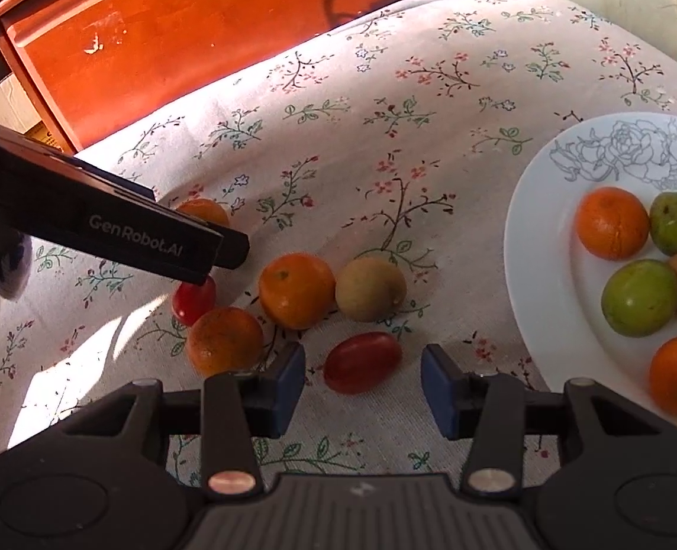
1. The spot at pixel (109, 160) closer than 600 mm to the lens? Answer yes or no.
yes
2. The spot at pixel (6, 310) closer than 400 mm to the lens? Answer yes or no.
yes
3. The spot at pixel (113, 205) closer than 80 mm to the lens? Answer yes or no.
no
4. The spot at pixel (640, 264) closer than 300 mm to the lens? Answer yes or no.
yes
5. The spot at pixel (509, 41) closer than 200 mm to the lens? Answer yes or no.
no
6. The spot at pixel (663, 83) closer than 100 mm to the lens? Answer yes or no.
no
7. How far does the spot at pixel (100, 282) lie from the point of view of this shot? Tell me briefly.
231 mm from the camera.
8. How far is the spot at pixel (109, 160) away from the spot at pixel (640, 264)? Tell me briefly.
About 348 mm, straight-line.
